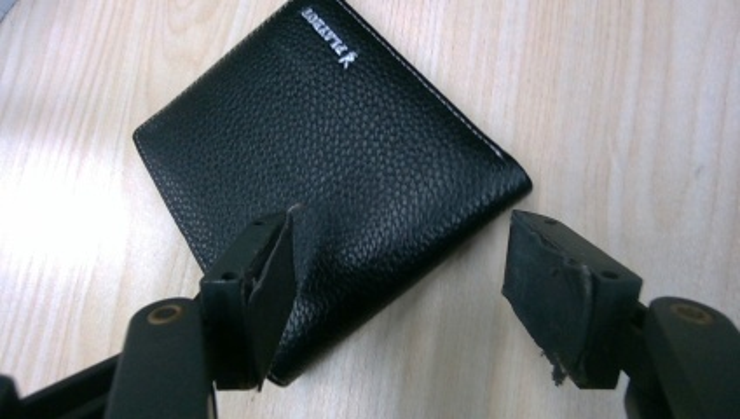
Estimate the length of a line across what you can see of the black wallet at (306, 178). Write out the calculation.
True size ≈ 9.7 cm
Endpoints: (202, 262), (426, 82)
Size in the image = √((426 − 202)² + (262 − 82)²) = 287 px
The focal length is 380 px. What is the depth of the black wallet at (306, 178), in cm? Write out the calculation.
Distance = focal length × true size ÷ size in the image = 380 × 9.7 ÷ 287 = 12.8 cm
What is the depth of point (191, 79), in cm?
16.3
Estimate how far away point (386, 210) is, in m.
0.119
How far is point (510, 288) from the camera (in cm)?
9.4
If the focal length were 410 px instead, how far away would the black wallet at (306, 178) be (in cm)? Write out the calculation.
Distance = focal length × true size ÷ size in the image = 410 × 9.7 ÷ 287 = 13.9 cm
